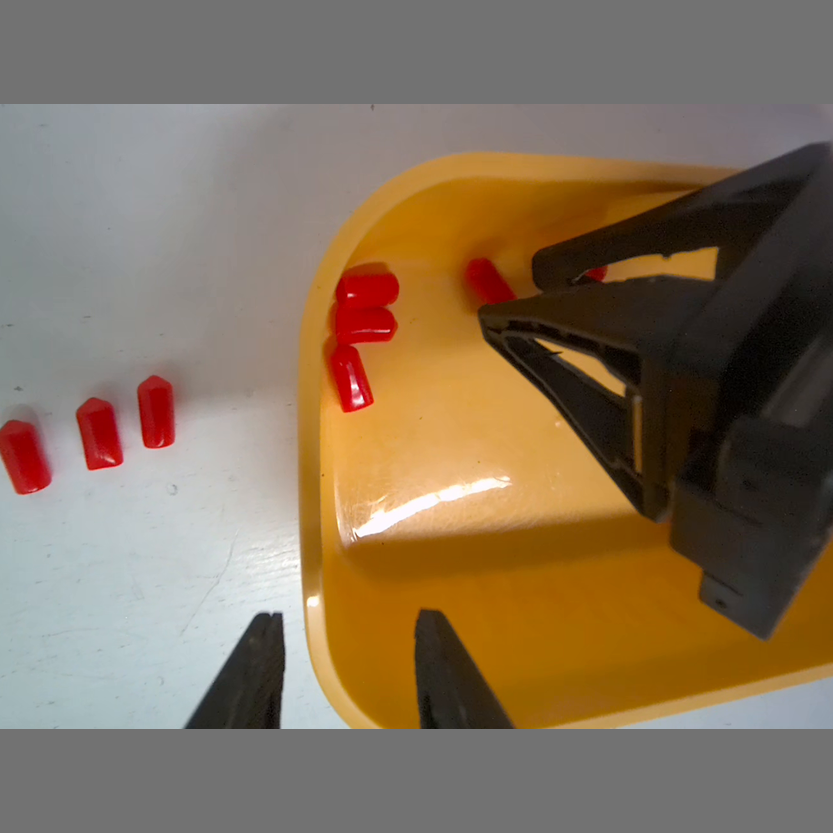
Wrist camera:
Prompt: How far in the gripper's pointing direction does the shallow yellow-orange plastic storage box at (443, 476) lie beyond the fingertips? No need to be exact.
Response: 3 inches

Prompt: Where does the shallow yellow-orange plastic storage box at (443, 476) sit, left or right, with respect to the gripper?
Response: right

